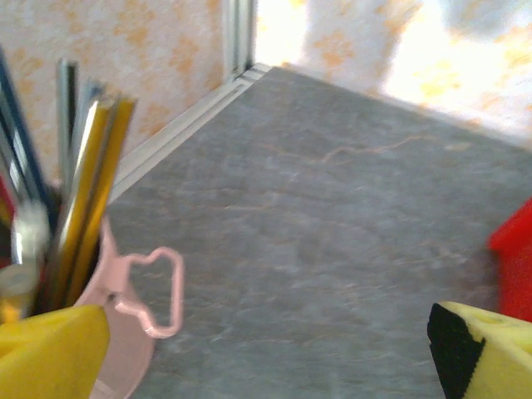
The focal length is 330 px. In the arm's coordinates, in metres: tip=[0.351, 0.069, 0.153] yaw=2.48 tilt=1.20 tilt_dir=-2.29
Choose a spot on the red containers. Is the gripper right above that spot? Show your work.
Red containers: pixel (515, 258)
Going straight down, the gripper lands: below the image
Error right in the image ~ 0.211 m
Error up in the image ~ 0.103 m
Image right, in the arm's axes = (cos(yaw), sin(yaw)) = (cos(2.48), sin(2.48)) = (-0.789, 0.614)
Image up, in the arm's axes = (-sin(yaw), cos(yaw)) = (-0.614, -0.789)
Move = error right * image right + error up * image up = 0.211 * (-0.789, 0.614) + 0.103 * (-0.614, -0.789) = (-0.230, 0.048) m
Target = tip + move = (0.351, 0.069) + (-0.230, 0.048) = (0.121, 0.117) m
Length of the move = sqrt((-0.230)**2 + 0.048**2) = 0.235 m
Lined up (within 0.02 m)? 0.235 >= 0.02, so no
